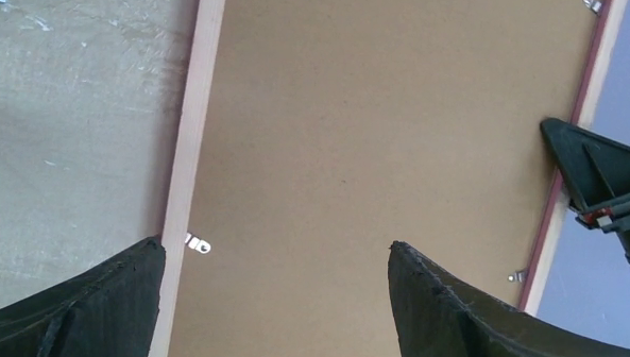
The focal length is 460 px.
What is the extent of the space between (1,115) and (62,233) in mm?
75

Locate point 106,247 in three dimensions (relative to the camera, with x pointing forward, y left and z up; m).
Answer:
(0.285, 0.132, -0.043)

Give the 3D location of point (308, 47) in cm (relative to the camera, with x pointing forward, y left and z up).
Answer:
(31.1, 0.5, 9.0)

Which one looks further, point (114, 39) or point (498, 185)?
point (498, 185)

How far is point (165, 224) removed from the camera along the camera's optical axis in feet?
0.985

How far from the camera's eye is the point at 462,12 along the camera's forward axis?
34.8 cm

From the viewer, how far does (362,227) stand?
36.4 centimetres

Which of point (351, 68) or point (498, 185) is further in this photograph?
point (498, 185)

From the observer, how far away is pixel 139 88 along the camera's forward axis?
275 millimetres

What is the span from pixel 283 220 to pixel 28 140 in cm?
17.1

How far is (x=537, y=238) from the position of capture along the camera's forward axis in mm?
432

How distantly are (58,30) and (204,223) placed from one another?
0.147 m

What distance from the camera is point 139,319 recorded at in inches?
4.77

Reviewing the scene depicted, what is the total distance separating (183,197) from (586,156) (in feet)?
1.058

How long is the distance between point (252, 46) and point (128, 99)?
0.280 ft

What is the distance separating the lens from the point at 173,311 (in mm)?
320

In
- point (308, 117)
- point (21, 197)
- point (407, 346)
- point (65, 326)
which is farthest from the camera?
point (308, 117)

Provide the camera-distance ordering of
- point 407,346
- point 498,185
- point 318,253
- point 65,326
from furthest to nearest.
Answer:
point 498,185 → point 318,253 → point 407,346 → point 65,326

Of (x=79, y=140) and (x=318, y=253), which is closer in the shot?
(x=79, y=140)

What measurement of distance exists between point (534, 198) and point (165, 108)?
1.081 ft

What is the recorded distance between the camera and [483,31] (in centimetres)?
35.8

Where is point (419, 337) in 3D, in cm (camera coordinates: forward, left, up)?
(11.1, -2.5, -3.8)

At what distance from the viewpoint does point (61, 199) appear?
0.846 feet
